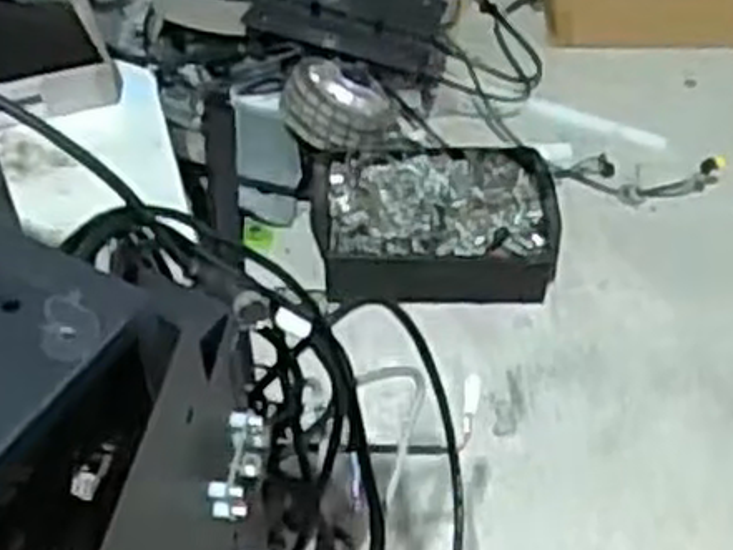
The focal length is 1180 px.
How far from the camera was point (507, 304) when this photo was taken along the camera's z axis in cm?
120.0

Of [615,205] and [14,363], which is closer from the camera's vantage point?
[14,363]

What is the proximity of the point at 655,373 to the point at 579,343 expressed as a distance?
8.7cm

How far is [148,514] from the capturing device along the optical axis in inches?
15.76

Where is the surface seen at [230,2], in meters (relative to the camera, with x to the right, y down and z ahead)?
(-0.157, -0.313, 1.354)

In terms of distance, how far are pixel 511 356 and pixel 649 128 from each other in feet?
1.167

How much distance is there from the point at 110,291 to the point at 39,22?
82.1cm

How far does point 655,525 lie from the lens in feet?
3.342

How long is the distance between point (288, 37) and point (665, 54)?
47.3 cm

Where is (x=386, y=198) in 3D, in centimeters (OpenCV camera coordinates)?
(2.1, -8.0, 122.5)

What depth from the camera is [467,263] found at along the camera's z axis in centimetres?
117.5

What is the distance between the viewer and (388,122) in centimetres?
130.5

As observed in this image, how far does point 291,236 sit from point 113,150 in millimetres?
249

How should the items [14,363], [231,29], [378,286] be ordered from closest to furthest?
[14,363], [378,286], [231,29]

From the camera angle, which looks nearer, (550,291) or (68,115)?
(68,115)

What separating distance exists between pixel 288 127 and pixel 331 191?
5.00 inches

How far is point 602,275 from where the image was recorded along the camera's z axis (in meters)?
1.229

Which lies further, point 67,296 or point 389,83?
point 389,83

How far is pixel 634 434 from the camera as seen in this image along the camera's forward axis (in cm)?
107.7

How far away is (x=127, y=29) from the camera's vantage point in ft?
4.709

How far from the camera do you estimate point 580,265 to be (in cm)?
124.0

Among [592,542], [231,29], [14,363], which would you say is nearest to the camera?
[14,363]

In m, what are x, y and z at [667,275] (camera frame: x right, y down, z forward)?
(0.314, 0.000, 1.215)
